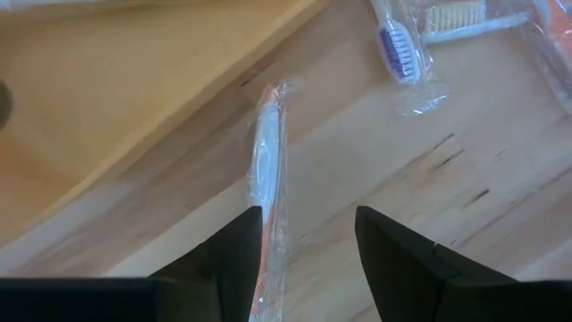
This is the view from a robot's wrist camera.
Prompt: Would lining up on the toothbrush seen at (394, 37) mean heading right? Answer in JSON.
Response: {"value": true}

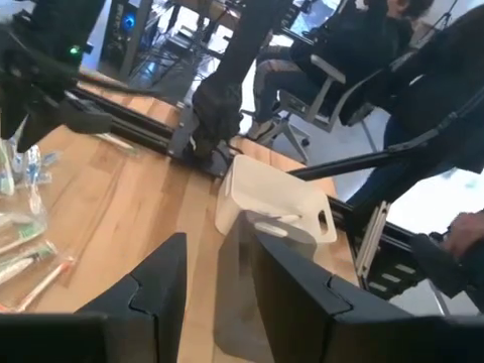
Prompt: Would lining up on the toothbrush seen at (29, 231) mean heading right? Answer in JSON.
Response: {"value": false}

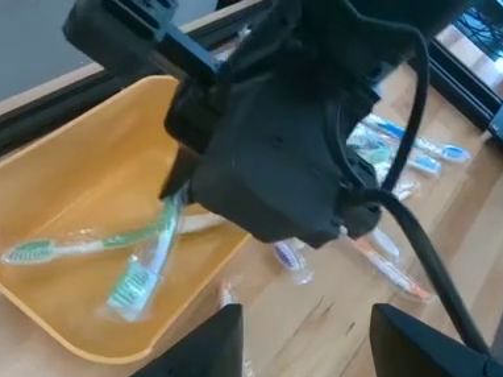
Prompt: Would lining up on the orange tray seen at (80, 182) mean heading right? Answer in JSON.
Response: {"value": false}

